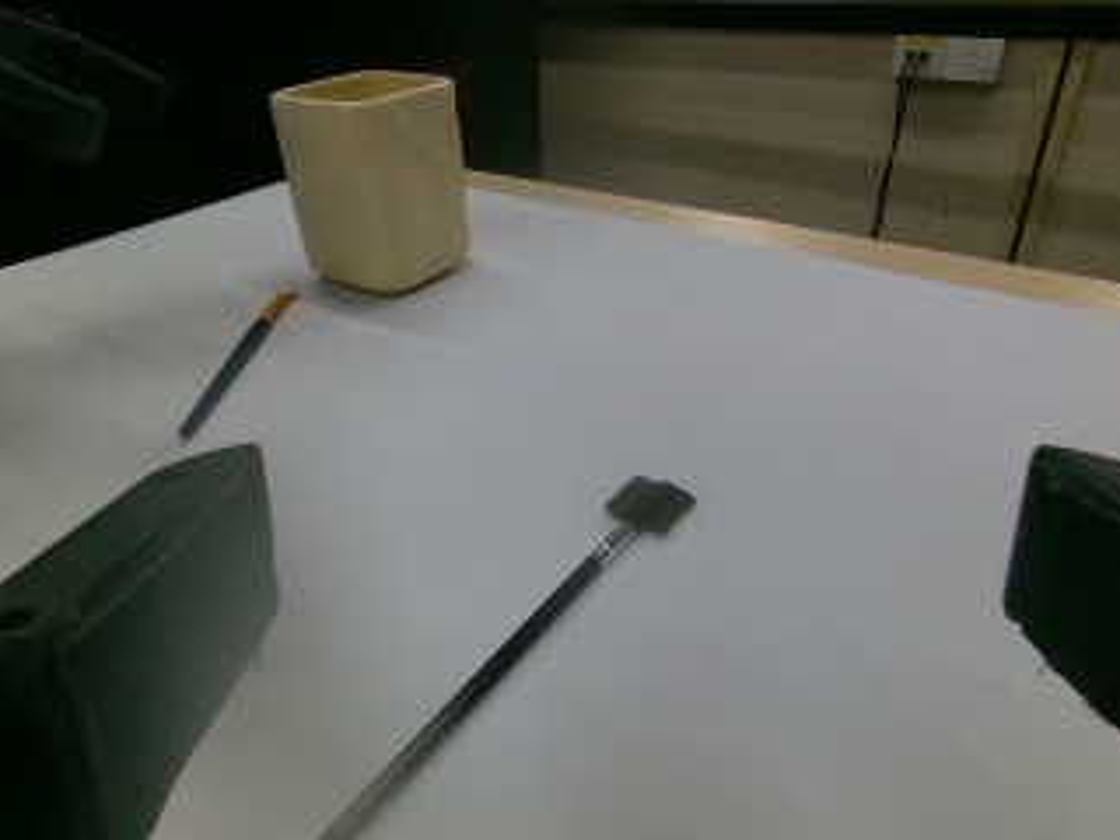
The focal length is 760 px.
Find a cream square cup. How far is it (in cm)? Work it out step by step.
Pixel: (372, 173)
Opposite edges: (292, 200), (464, 166)
Size in pixels = √((464 - 292)² + (200 - 166)²) = 175 px
Actual size ≈ 10.1 cm
Distance = focal length · actual size / size in pixels = 760 · 10.1 / 175 = 43.9 cm
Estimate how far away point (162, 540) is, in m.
0.067
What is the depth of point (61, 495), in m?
0.302
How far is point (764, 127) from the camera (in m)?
1.499
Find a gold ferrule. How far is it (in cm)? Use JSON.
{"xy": [278, 306], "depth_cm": 43.6}
